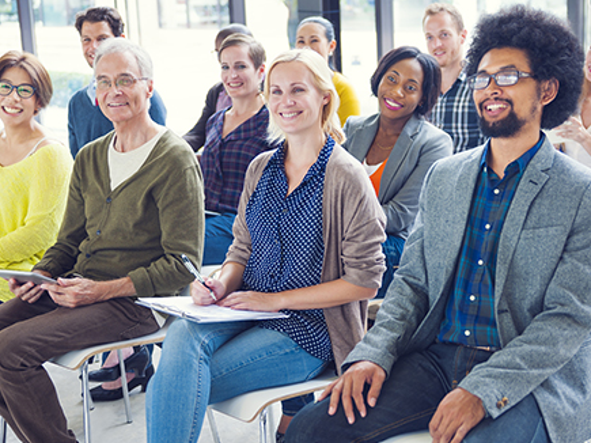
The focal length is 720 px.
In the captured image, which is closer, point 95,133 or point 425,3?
point 95,133

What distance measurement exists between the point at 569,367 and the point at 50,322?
1.47 metres

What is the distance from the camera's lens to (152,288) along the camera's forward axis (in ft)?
7.39

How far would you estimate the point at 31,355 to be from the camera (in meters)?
2.15

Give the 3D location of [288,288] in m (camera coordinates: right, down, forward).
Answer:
(-0.02, 0.19, 2.01)

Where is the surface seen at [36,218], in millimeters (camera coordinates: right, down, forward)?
(-933, -12, 2685)

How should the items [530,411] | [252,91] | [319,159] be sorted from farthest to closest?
1. [252,91]
2. [319,159]
3. [530,411]

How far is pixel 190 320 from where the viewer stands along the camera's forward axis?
187 cm

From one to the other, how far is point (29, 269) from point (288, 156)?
1.17 m

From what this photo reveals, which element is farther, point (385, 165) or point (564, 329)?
point (385, 165)

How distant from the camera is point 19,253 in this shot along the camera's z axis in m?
2.70

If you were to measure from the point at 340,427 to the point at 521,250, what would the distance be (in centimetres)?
56

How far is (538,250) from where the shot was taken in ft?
5.03

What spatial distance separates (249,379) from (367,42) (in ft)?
11.9

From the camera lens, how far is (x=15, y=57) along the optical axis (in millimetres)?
2814

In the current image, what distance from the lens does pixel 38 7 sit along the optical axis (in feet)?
19.5

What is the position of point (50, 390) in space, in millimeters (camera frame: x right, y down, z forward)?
(-730, 507, 2219)

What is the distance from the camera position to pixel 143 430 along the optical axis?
9.17ft

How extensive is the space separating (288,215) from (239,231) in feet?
0.78

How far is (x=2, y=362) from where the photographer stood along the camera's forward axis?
2134 mm

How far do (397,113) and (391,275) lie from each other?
64 centimetres

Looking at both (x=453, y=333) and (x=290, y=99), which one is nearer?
(x=453, y=333)

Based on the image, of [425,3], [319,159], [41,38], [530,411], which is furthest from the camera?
[41,38]
